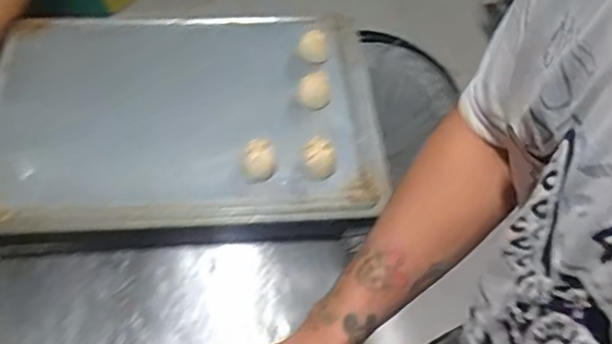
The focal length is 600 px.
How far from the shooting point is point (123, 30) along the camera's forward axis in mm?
800

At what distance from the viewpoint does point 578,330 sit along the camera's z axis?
32.0 cm

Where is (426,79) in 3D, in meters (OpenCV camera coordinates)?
(0.271, -0.209, 1.340)

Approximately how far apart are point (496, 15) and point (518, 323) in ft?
5.62

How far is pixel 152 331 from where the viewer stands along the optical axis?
0.63 metres

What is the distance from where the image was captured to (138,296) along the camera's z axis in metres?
0.65

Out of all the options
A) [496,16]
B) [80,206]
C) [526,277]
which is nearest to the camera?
[526,277]

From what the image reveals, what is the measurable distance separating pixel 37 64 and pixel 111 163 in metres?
0.17

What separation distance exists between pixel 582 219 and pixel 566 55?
0.09m

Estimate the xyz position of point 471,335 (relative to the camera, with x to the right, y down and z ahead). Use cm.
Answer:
(12.6, 12.5, 45.8)

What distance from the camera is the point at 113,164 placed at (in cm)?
68.7

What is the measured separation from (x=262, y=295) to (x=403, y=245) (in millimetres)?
225

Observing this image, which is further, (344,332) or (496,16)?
(496,16)

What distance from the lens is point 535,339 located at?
14.18 inches

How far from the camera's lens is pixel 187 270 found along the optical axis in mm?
677

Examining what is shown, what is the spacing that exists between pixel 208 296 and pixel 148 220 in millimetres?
107

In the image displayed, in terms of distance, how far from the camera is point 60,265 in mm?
667

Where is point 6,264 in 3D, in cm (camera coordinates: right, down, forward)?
(-32.9, 10.2, 65.6)

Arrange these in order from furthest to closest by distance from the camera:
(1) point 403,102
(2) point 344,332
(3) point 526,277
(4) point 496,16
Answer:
(4) point 496,16 > (1) point 403,102 > (2) point 344,332 > (3) point 526,277

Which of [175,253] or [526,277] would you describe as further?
[175,253]

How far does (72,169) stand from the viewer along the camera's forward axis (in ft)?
2.20

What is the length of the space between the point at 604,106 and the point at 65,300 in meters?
0.57

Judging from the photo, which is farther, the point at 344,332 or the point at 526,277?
the point at 344,332
